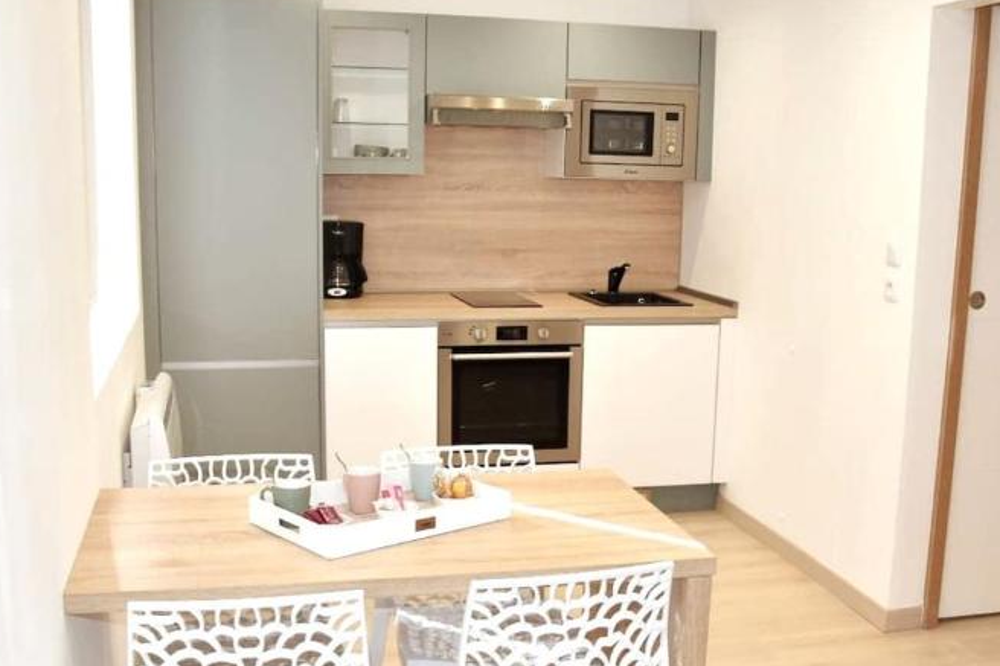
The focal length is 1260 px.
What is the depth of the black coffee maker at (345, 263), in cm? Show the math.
Edge pixels: (344, 219), (345, 298)
True span ≈ 34.8 cm
Span in pixels = √((345 - 344)² + (298 - 219)²) = 79 px
Distance = focal length · true span / span in pixels = 1260 · 34.8 / 79 = 555.0 cm
